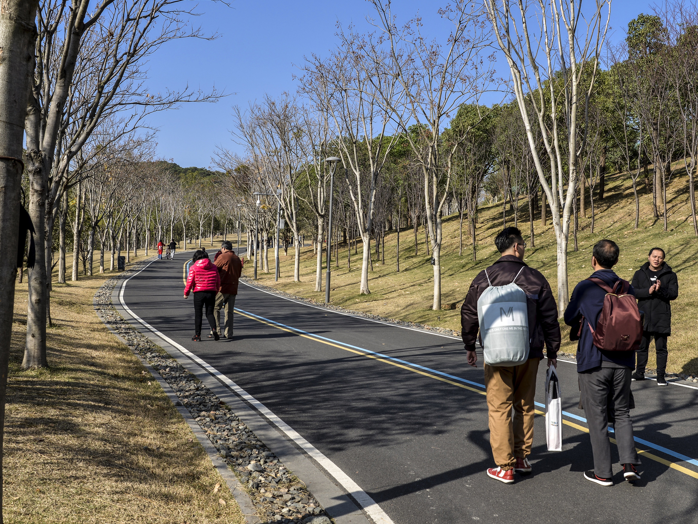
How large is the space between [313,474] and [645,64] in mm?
27550

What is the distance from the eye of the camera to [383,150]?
50.3 meters

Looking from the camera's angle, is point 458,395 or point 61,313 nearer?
point 458,395

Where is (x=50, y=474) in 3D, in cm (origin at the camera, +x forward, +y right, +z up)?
(519, -232, -166)

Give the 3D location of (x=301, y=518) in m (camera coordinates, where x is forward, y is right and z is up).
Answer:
(4.77, -0.34, -1.88)

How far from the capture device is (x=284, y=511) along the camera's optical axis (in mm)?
4897

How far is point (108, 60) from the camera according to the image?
13.9m

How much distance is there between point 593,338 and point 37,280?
27.4 ft

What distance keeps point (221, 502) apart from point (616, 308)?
3.46 m

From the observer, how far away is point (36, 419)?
22.4 ft

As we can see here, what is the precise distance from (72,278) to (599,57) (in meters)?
32.9

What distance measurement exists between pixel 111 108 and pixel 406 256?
1139 inches

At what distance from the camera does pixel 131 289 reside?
3156 cm

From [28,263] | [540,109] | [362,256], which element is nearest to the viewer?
[28,263]

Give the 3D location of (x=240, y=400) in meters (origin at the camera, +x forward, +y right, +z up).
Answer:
(8.62, -1.44, -1.84)

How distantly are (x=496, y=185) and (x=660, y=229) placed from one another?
1590 cm

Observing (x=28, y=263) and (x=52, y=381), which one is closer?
(x=28, y=263)

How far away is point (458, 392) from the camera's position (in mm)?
8633

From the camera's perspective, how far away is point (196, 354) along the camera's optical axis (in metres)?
12.4

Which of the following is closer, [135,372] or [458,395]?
[458,395]

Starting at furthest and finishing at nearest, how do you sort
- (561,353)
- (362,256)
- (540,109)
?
(362,256)
(540,109)
(561,353)

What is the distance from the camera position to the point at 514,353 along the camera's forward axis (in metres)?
5.01

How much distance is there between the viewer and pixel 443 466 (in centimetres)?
571
